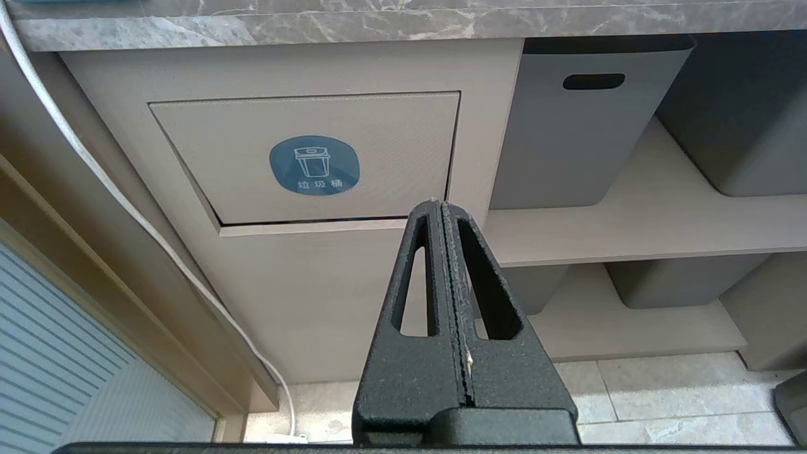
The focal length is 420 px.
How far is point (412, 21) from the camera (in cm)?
31.2
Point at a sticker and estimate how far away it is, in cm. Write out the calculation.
Pixel: (312, 159)
Edge pixels: (270, 165), (359, 165)
Size in pixels = 359 - 270 = 89 px
Actual size: about 9.9 cm
Depth = focal length * actual size / size in pixels = 420 * 9.9 / 89 = 46.7 cm
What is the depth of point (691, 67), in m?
0.788
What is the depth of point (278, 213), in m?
0.541
